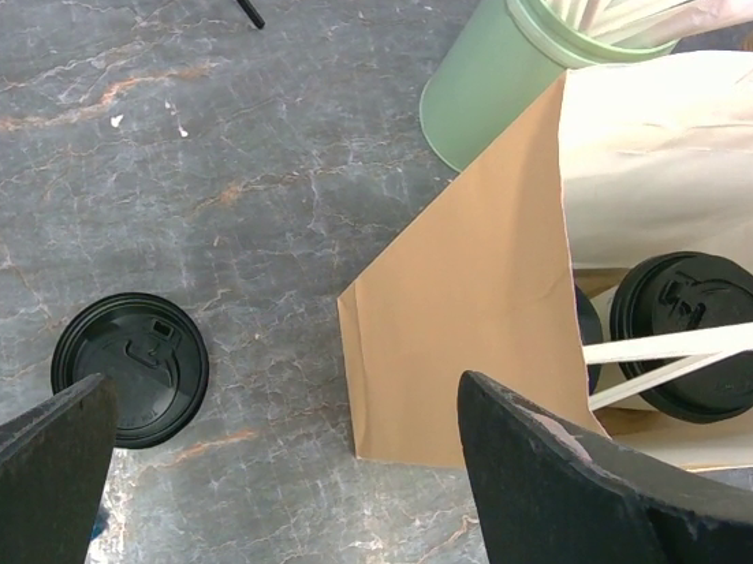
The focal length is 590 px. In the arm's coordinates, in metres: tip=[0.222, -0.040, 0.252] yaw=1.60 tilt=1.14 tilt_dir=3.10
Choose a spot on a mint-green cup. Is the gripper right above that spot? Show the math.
Mint-green cup: pixel (518, 47)
Going straight down, the gripper lands at: (231, 436)
Error right in the image ≈ 0.154 m
Error up in the image ≈ 0.212 m
Image right, in the arm's axes = (cos(yaw), sin(yaw)) = (cos(1.60), sin(1.60)) = (-0.029, 1.000)
Image up, in the arm's axes = (-sin(yaw), cos(yaw)) = (-1.000, -0.029)
Move = error right · image right + error up · image up = 0.154 · (-0.029, 1.000) + 0.212 · (-1.000, -0.029) = (-0.216, 0.148) m
New position = tip + move = (0.222, -0.040) + (-0.216, 0.148) = (0.006, 0.108) m
Length of the move = √((-0.216)² + 0.148²) = 0.262 m
Lined up (within 0.02 m)? 0.262 ≥ 0.02, so no
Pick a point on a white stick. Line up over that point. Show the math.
White stick: pixel (663, 373)
Going straight down, the gripper lands at: (231, 436)
Error right in the image ≈ 0.172 m
Error up in the image ≈ 0.016 m
Image right, in the arm's axes = (cos(yaw), sin(yaw)) = (cos(1.60), sin(1.60)) = (-0.029, 1.000)
Image up, in the arm's axes = (-sin(yaw), cos(yaw)) = (-1.000, -0.029)
Move = error right · image right + error up · image up = 0.172 · (-0.029, 1.000) + 0.016 · (-1.000, -0.029) = (-0.021, 0.172) m
New position = tip + move = (0.222, -0.040) + (-0.021, 0.172) = (0.201, 0.132) m
Length of the move = √((-0.021)² + 0.172²) = 0.173 m
Lined up before moving (within 0.02 m)? 0.173 ≥ 0.02, so no
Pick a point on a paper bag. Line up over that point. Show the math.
Paper bag: pixel (707, 163)
Going straight down, the gripper lands at: (231, 436)
Error right in the image ≈ 0.175 m
Error up in the image ≈ 0.095 m
Image right, in the arm's axes = (cos(yaw), sin(yaw)) = (cos(1.60), sin(1.60)) = (-0.029, 1.000)
Image up, in the arm's axes = (-sin(yaw), cos(yaw)) = (-1.000, -0.029)
Move = error right · image right + error up · image up = 0.175 · (-0.029, 1.000) + 0.095 · (-1.000, -0.029) = (-0.100, 0.172) m
New position = tip + move = (0.222, -0.040) + (-0.100, 0.172) = (0.122, 0.132) m
Length of the move = √((-0.100)² + 0.172²) = 0.199 m
Lined up before moving (within 0.02 m)? 0.199 ≥ 0.02, so no
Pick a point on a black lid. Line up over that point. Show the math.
Black lid: pixel (131, 339)
Going straight down, the gripper lands at: (231, 436)
Error right in the image ≈ -0.063 m
Error up in the image ≈ 0.057 m
Image right, in the arm's axes = (cos(yaw), sin(yaw)) = (cos(1.60), sin(1.60)) = (-0.029, 1.000)
Image up, in the arm's axes = (-sin(yaw), cos(yaw)) = (-1.000, -0.029)
Move = error right · image right + error up · image up = -0.063 · (-0.029, 1.000) + 0.057 · (-1.000, -0.029) = (-0.055, -0.065) m
New position = tip + move = (0.222, -0.040) + (-0.055, -0.065) = (0.167, -0.105) m
Length of the move = √((-0.055)² + (-0.065)²) = 0.085 m
Lined up before moving (within 0.02 m)? 0.085 ≥ 0.02, so no
